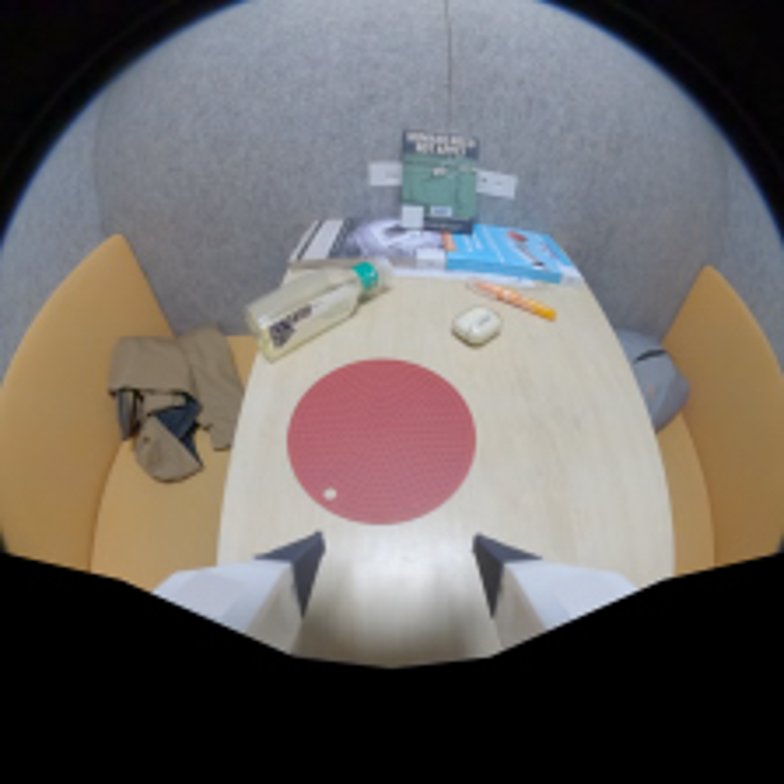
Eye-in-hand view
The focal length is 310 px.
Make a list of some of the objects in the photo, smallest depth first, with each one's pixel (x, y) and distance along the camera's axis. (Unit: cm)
1. red round placemat: [383, 442], 26.9 cm
2. clear plastic bottle: [302, 309], 31.8 cm
3. orange pen: [509, 295], 40.0 cm
4. green book: [439, 169], 43.7 cm
5. blue book: [491, 246], 48.3 cm
6. brown jacket: [152, 376], 53.8 cm

